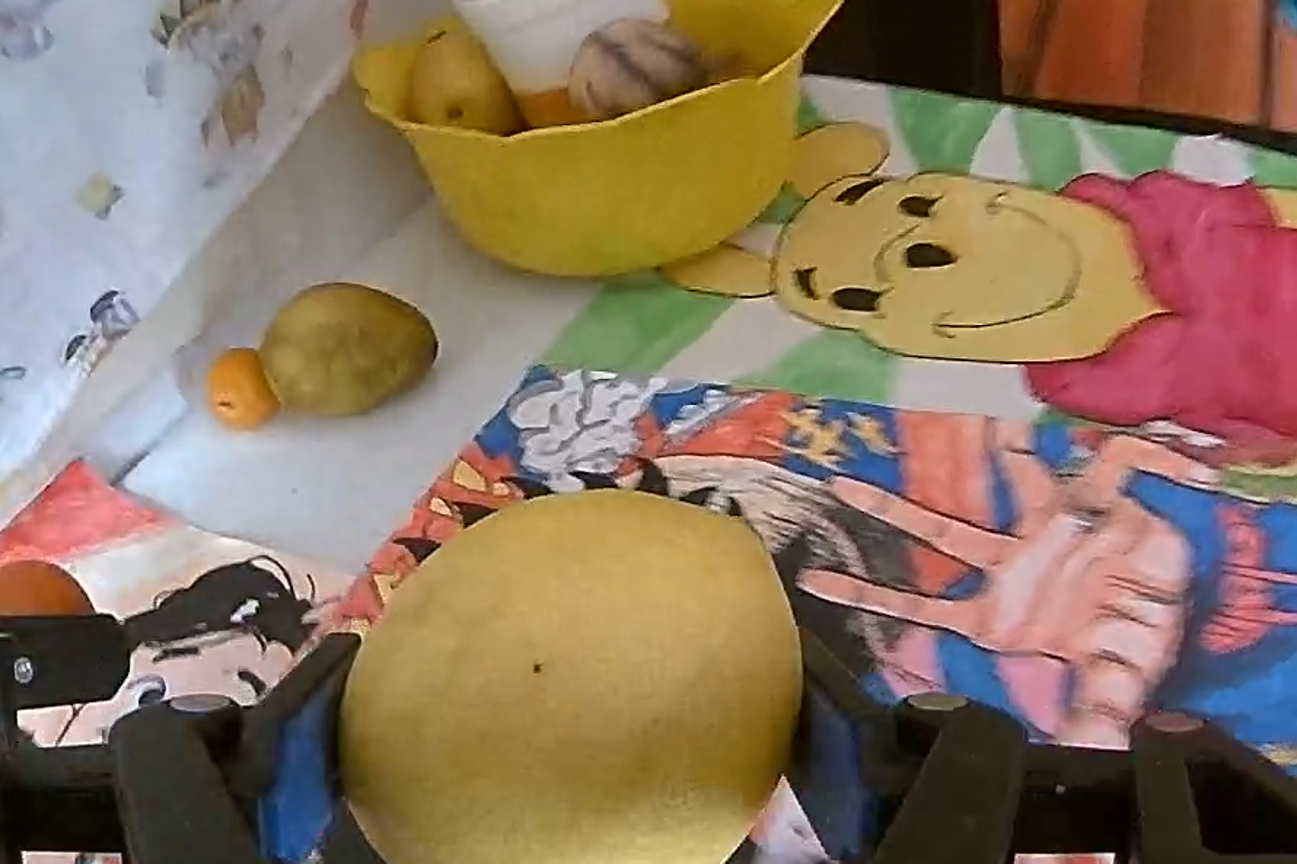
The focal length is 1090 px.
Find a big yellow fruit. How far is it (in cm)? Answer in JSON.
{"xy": [569, 708], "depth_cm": 10.5}
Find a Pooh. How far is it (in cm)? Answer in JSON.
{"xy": [1240, 319], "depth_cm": 37.8}
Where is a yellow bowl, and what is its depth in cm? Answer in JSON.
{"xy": [649, 188], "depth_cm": 42.5}
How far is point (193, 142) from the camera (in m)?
0.411
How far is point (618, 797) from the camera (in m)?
0.104
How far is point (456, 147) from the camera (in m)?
0.419
